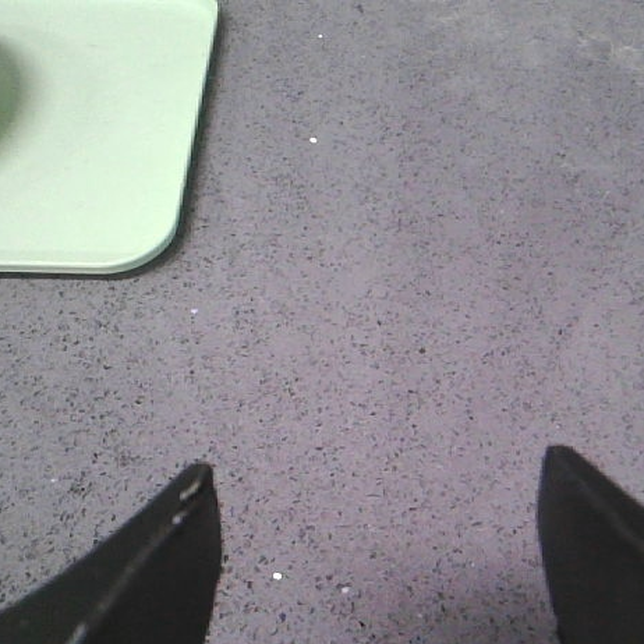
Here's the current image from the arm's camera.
Which way should the end effector shift to line up with the tray at (59,177), left or right? Tell me briefly.
Answer:
The tray at (59,177) is positioned to the gripper's left.
What forward distance along the approach axis separates the fingertips from the tray at (59,177)? Answer in a sentence.
Answer:
The approach-axis offset between the TCP and the tray at (59,177) is 300 millimetres.
